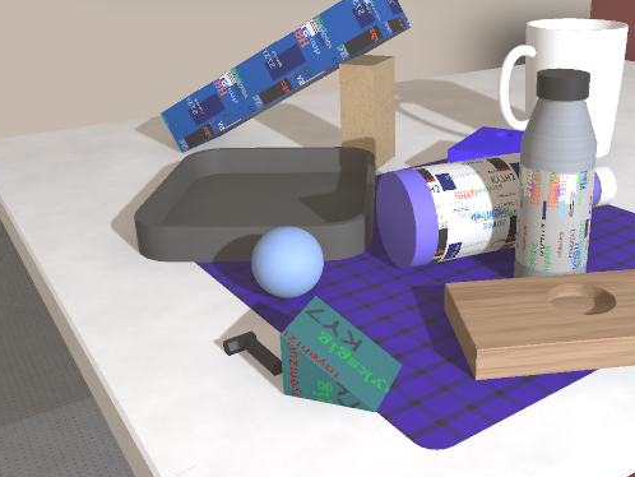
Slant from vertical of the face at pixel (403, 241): 0°
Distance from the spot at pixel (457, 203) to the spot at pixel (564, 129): 3 inches
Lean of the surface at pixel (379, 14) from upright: 29°
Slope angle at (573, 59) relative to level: 88°
